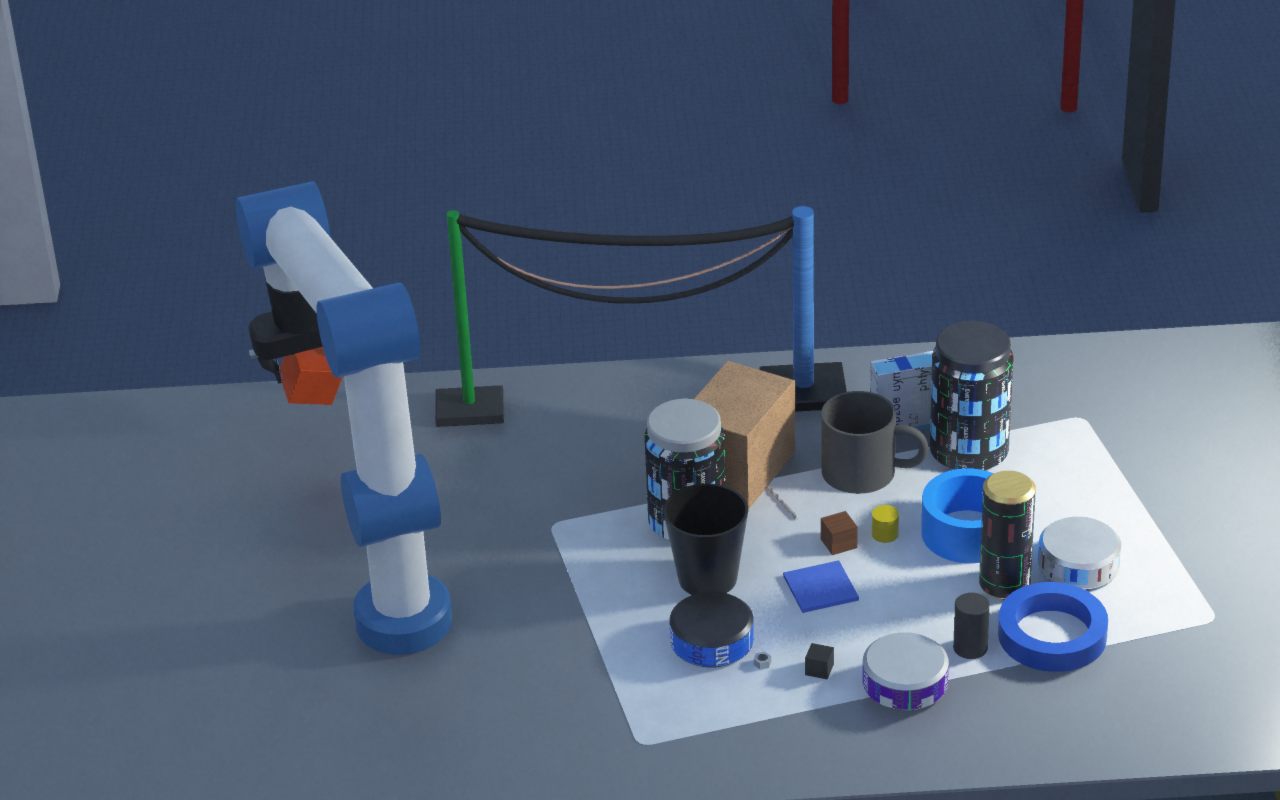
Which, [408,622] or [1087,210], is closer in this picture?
[408,622]

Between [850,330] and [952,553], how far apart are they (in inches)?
55.15

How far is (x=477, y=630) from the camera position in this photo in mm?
3089

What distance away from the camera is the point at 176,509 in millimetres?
3265

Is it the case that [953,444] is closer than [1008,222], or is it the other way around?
[953,444]

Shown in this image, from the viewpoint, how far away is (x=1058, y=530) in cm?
312.8

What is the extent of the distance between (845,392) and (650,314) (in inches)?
52.49

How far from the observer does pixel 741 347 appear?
14.741 feet

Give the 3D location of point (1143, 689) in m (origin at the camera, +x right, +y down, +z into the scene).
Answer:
(0.499, 0.287, 2.982)

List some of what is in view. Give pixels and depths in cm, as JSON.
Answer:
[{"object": "nut", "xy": [762, 663], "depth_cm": 302.0}]

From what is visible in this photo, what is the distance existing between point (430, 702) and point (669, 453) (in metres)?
0.36

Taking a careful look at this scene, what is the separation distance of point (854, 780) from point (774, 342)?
1.67 metres

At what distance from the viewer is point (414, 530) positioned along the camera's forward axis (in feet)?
9.81

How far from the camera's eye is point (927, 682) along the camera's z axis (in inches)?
116.18

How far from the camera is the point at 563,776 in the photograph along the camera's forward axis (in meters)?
2.91

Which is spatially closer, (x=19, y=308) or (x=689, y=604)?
(x=689, y=604)

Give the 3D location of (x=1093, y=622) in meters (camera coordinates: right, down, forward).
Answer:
(0.456, 0.224, 3.027)

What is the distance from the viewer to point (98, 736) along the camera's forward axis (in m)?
2.98
